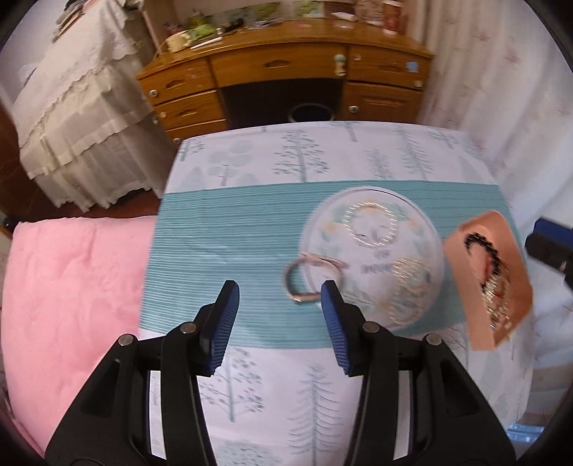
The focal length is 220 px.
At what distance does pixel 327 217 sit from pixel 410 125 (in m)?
0.298

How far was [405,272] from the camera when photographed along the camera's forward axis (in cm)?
24.7

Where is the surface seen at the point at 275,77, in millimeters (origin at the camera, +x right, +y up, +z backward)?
(-21, 548, -681)

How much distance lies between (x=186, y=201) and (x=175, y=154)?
3.084 feet

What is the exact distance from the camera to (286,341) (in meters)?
0.230

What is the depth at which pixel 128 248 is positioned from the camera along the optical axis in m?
0.458

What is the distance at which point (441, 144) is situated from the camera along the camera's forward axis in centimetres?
34.3

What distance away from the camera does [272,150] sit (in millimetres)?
367

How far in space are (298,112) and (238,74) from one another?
297 mm

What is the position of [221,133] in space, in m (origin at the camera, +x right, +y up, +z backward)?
(-0.121, 0.186, -0.409)

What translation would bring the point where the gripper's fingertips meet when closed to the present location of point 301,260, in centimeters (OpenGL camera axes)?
(2.5, -0.8, -14.3)

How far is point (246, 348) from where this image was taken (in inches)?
9.05

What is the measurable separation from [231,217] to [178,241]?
0.090 m

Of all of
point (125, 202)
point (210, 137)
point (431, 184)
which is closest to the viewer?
point (431, 184)

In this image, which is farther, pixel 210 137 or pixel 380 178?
pixel 210 137

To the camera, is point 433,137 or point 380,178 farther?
point 433,137

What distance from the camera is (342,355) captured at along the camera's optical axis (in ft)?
0.238

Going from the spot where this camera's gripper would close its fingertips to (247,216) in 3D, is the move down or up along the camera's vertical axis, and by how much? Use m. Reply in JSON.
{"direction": "up", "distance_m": 0.048}

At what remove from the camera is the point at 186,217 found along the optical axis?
32.4 cm

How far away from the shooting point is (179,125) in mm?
872

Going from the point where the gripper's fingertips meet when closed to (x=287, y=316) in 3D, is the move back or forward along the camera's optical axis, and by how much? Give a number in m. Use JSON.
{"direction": "forward", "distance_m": 0.113}

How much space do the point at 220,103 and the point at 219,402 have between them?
948 millimetres

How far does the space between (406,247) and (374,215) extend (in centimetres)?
6.5

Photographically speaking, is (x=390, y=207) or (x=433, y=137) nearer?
(x=390, y=207)

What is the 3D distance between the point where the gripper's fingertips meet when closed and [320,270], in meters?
0.144

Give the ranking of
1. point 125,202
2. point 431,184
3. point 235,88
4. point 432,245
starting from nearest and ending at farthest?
point 432,245 → point 431,184 → point 235,88 → point 125,202

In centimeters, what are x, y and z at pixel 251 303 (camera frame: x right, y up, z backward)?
(-3.6, -9.5, -25.5)
